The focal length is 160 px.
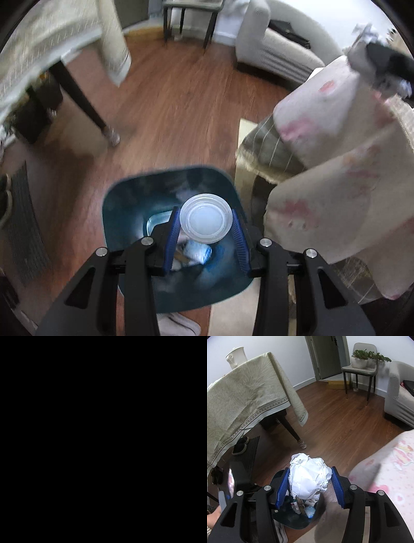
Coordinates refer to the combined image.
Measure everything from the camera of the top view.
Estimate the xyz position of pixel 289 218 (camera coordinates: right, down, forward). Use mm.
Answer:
(118, 67, 197)

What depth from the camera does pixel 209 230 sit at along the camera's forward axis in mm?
112

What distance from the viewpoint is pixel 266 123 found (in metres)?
0.28

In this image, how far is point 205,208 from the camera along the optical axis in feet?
0.40

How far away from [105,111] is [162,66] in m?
0.47

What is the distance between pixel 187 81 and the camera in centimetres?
78.6

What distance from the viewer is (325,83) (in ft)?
0.50

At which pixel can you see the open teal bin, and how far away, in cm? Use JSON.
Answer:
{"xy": [121, 206], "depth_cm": 27.2}

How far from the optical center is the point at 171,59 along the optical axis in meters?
0.89

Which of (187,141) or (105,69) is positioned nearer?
(105,69)

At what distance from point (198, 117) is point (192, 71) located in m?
0.42

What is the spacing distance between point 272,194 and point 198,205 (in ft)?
0.48

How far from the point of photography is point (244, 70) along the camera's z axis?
37.55 inches

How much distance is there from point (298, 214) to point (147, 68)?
3.513 feet

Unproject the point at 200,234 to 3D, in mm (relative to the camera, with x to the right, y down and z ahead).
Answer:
(-4, 46, 110)

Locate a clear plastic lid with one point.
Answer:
(206, 218)

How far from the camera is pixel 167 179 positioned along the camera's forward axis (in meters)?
0.28

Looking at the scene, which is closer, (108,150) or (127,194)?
(127,194)

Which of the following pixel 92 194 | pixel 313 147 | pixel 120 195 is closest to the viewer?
pixel 313 147
